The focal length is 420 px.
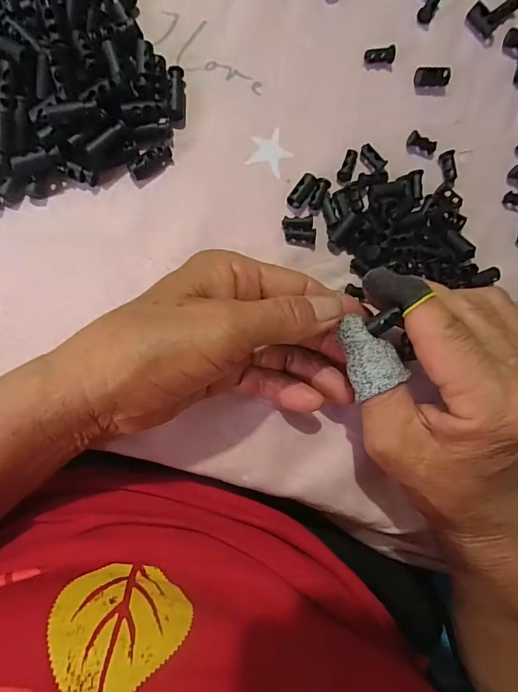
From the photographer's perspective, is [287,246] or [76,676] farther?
[287,246]

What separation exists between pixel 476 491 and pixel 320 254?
5.72 inches

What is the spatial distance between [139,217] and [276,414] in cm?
13.2

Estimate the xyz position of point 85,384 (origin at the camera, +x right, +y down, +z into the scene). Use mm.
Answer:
(-66, 15, 156)

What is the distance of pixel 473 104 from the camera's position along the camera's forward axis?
269 millimetres

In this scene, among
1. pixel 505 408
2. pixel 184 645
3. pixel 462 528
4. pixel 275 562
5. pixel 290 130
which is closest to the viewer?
pixel 184 645

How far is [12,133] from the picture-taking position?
0.21m

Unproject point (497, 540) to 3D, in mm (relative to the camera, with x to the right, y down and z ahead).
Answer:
(116, 95, 201)

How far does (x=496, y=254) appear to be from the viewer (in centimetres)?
26.2

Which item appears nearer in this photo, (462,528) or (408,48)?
(462,528)

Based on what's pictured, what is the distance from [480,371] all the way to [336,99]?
0.583 ft

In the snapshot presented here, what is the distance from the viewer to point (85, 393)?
157 mm

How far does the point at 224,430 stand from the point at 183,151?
15.5 cm

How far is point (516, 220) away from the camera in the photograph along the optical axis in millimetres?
268

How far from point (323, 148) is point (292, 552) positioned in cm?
23.4

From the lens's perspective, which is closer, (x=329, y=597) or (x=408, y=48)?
(x=329, y=597)

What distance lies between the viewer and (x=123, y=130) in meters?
0.23

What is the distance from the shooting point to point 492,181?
26.8 centimetres

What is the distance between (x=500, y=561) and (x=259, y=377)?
15.0cm

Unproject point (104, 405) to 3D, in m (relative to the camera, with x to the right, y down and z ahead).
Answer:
(-0.061, 0.024, 0.162)

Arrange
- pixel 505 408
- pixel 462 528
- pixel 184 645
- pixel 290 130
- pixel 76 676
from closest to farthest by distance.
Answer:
1. pixel 76 676
2. pixel 184 645
3. pixel 505 408
4. pixel 462 528
5. pixel 290 130

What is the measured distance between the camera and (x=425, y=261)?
0.25 m

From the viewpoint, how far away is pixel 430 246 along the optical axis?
0.828 ft
